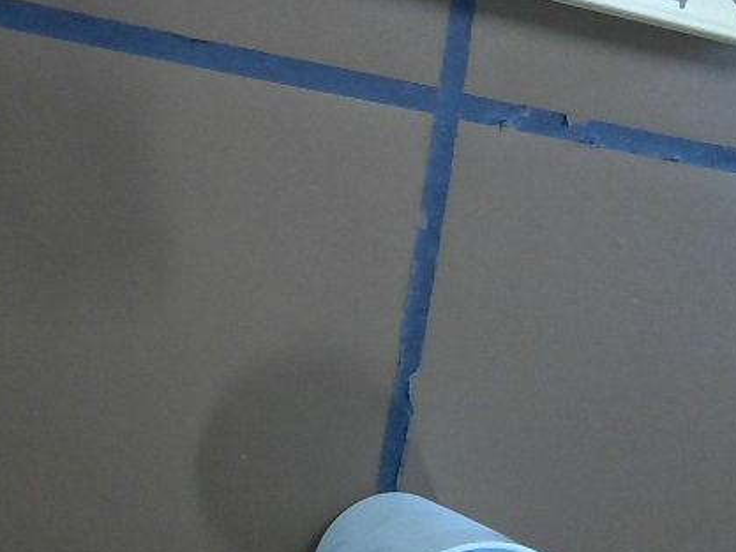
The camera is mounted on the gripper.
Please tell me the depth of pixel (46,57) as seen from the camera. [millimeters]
266 mm

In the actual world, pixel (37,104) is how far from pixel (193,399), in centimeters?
11.1 cm

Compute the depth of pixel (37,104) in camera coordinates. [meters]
0.266 m

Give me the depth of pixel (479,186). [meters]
0.308 m

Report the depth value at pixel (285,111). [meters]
0.288 m

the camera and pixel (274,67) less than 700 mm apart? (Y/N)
Y

